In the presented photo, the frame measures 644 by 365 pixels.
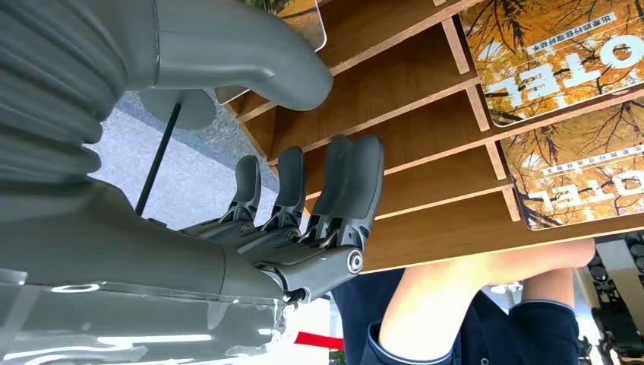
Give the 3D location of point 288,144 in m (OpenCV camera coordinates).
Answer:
(-0.017, -0.019, 0.180)

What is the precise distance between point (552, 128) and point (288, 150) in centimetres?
12.2

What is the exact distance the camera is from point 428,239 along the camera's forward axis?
20.2cm

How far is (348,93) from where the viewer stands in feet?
0.56

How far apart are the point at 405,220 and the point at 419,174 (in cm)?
3.9

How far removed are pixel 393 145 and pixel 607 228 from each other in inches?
4.06

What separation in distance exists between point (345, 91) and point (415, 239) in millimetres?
98

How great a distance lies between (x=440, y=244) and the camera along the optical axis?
0.646 feet

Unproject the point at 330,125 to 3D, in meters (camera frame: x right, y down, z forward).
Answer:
(0.004, -0.028, 0.168)

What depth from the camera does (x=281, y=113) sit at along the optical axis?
196 millimetres

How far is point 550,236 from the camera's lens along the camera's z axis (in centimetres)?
16.4

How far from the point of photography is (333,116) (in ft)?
0.56

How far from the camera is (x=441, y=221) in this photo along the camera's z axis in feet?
0.66

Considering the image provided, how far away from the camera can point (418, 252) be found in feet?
0.66

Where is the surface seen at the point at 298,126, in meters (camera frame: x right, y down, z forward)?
(-0.013, -0.029, 0.182)

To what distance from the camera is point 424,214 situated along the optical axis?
21.0 cm
